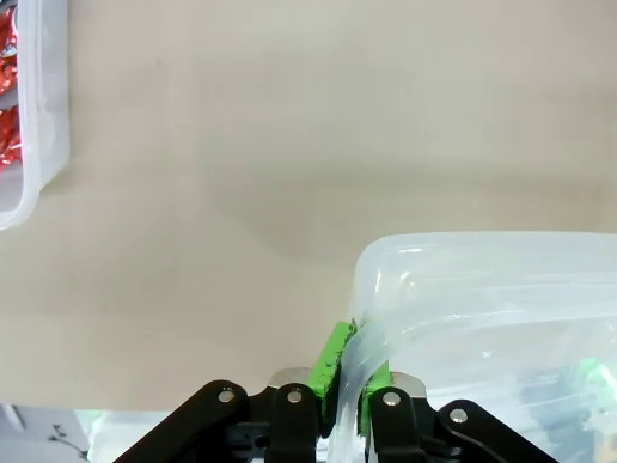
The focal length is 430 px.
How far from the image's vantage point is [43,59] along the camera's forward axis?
0.904ft

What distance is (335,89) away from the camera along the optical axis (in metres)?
0.324

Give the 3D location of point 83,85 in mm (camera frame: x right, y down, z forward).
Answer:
(-186, -120, 310)

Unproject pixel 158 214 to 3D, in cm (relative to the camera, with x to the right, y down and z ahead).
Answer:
(-12.6, -1.4, 35.0)

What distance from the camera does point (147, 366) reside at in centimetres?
40.0

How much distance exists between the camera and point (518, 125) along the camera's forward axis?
338 millimetres

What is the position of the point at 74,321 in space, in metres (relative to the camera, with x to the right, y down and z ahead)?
(-0.232, 0.087, 0.380)

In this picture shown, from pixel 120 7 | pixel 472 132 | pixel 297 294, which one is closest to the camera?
pixel 120 7

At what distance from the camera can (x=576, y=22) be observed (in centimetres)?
30.8

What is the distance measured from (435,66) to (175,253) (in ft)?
0.875

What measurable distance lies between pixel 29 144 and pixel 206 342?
0.242 metres

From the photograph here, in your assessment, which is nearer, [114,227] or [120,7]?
[120,7]

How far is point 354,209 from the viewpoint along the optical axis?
357 mm

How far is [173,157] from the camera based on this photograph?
335 mm

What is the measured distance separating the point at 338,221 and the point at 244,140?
102 mm

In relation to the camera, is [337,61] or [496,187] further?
[496,187]

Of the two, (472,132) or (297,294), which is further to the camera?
(297,294)

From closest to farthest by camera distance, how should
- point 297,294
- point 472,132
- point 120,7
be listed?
point 120,7, point 472,132, point 297,294

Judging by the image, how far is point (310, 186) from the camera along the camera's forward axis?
34.8cm

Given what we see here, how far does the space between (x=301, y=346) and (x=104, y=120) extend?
267 millimetres

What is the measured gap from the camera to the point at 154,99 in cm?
31.9

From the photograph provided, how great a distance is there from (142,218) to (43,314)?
15.9 cm

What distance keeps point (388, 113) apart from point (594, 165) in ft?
0.710
